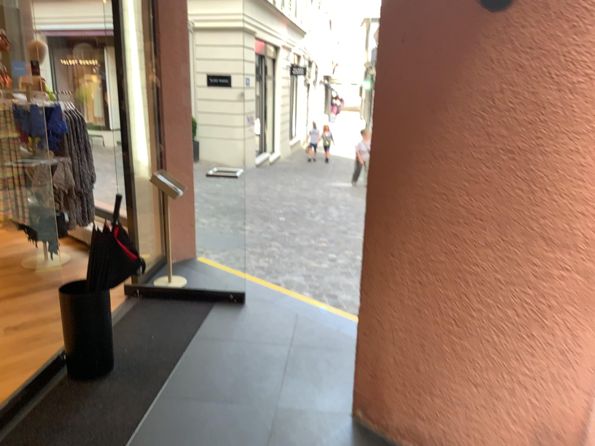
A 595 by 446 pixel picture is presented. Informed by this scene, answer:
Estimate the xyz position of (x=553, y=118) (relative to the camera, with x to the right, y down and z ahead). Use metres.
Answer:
(0.81, -0.33, 1.55)

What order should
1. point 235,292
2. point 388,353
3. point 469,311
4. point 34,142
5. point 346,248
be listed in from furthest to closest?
1. point 346,248
2. point 34,142
3. point 235,292
4. point 388,353
5. point 469,311

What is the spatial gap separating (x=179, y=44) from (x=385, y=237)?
2765 mm

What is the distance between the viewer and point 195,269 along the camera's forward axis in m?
3.97

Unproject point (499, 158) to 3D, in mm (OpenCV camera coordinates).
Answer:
(707, -223, 1697)

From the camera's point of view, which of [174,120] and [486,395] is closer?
[486,395]

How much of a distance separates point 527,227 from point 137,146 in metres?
3.35

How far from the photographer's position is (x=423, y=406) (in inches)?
83.7

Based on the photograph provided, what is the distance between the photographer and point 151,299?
11.5 feet

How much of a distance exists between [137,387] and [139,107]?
7.90ft

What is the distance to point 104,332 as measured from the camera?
2.62 metres

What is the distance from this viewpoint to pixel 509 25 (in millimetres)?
1595

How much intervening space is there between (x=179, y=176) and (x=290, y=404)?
247 cm

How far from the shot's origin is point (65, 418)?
2279 mm

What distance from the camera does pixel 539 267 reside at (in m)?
1.67

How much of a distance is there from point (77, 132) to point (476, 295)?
3.54 m

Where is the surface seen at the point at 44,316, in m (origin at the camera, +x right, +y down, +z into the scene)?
(-1.63, 0.61, 3.26)

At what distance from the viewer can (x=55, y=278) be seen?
3.96m

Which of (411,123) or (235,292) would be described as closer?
(411,123)

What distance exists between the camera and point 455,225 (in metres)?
1.86

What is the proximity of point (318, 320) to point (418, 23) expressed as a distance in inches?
80.1

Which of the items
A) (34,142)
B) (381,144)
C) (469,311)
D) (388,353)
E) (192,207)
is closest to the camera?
(469,311)
